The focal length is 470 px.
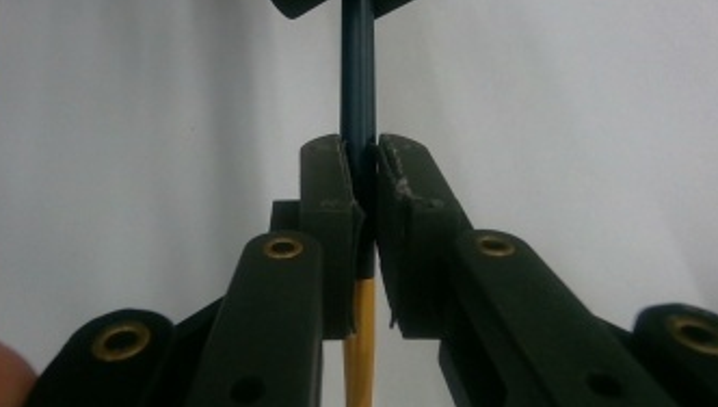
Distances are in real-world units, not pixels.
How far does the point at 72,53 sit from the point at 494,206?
0.560ft

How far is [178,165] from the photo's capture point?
0.157m

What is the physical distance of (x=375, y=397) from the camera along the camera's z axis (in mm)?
144

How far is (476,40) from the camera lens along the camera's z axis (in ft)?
0.762

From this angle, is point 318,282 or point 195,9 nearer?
point 318,282

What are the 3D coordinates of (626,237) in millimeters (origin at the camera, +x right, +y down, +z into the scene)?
(111, 14, 204)

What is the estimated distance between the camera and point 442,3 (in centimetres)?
23.7

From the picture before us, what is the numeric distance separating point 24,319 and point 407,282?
4.37 inches

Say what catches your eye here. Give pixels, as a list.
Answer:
- dark blue pencil (357,94)

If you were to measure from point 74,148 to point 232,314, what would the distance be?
12.3 cm

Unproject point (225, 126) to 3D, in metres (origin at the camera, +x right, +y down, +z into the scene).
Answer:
(-0.049, -0.028, 0.169)

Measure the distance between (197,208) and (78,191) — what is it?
38 millimetres

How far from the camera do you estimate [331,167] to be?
0.095 metres

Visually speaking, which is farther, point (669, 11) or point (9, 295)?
point (669, 11)

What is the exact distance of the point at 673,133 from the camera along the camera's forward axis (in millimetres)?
245

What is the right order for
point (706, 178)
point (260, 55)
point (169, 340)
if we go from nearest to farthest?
point (169, 340) < point (260, 55) < point (706, 178)

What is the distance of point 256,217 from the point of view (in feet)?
0.517

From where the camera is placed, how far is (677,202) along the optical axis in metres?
0.223
